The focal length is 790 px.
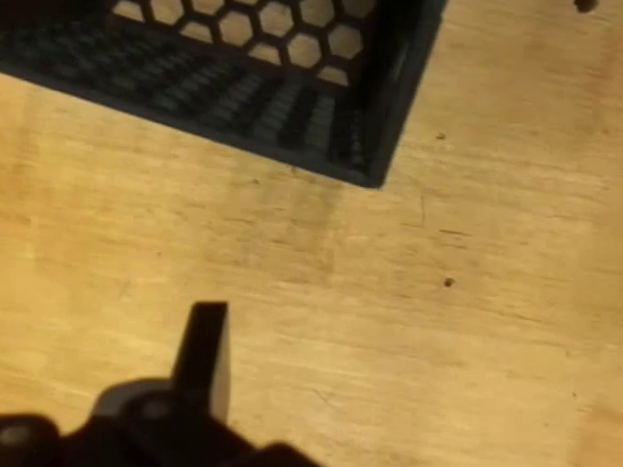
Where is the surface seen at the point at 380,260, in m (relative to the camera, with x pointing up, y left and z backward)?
(-0.012, -0.032, -0.363)

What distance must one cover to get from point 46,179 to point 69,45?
0.118 metres

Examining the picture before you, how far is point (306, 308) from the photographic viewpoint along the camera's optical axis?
372mm

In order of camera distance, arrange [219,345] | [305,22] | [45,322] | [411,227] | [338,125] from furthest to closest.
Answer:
[45,322], [411,227], [305,22], [338,125], [219,345]

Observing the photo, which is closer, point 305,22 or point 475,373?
point 305,22

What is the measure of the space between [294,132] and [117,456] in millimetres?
144

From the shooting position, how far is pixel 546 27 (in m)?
0.328

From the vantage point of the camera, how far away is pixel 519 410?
38.2 cm

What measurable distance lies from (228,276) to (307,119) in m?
0.126

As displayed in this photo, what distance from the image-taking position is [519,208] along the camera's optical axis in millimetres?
352

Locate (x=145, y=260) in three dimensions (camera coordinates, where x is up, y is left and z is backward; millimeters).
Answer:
(-13, 78, -370)

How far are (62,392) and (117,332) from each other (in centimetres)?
4.6

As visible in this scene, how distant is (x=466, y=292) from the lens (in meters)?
0.365

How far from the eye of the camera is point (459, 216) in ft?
1.163

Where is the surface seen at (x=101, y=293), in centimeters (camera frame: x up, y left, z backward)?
(-2.9, 10.1, -37.6)

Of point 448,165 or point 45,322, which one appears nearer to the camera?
point 448,165

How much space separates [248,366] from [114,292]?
0.242ft

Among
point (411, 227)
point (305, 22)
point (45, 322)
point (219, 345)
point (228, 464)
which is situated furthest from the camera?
point (45, 322)

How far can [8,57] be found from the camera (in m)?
0.216

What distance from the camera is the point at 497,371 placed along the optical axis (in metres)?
0.376

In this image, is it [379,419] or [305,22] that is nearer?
[305,22]

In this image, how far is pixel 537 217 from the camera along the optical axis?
0.352m

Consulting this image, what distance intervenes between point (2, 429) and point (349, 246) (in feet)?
0.866
